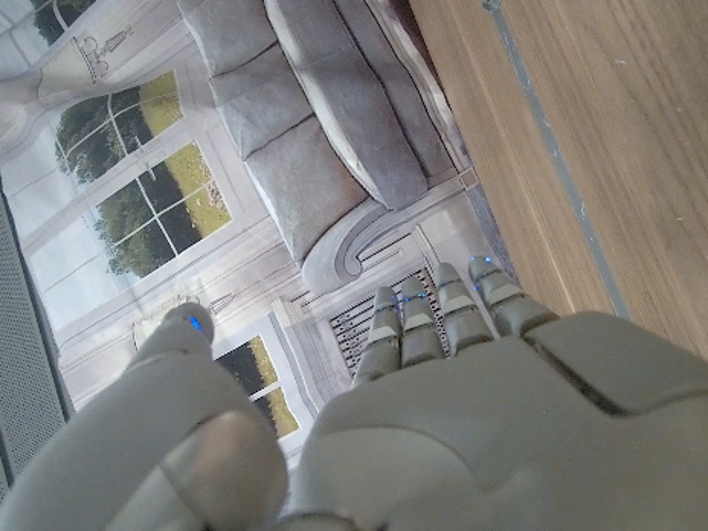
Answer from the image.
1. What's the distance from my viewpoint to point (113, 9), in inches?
28.7 in from the camera.
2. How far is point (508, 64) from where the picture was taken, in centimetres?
Roughly 30.3 cm.
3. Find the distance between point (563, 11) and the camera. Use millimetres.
Roughly 206 mm.
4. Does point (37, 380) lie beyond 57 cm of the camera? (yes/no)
yes
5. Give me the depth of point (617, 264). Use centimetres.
I'd say 24.4 cm.
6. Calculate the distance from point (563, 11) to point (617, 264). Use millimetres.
~161 mm
